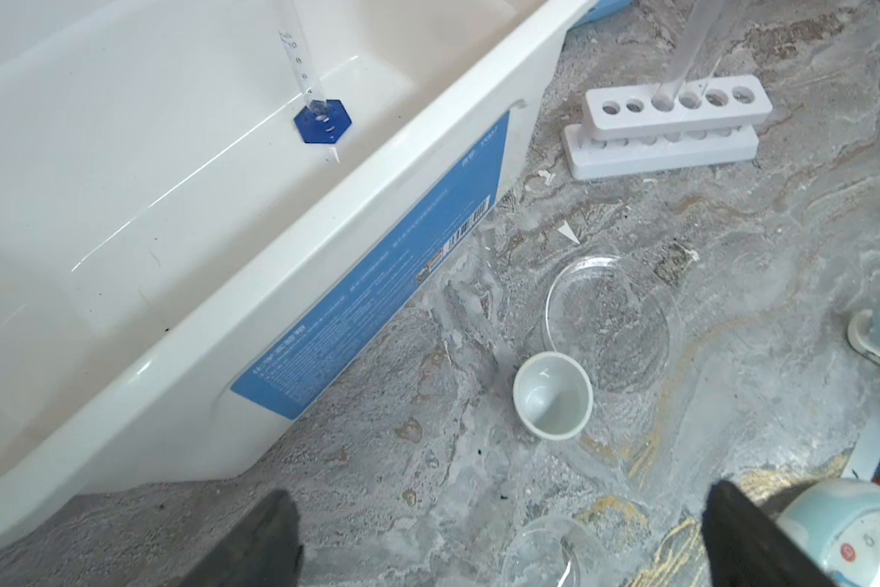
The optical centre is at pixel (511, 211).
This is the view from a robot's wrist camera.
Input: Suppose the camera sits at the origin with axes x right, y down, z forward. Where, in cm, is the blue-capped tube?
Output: (13.0, -12.8, 30.9)
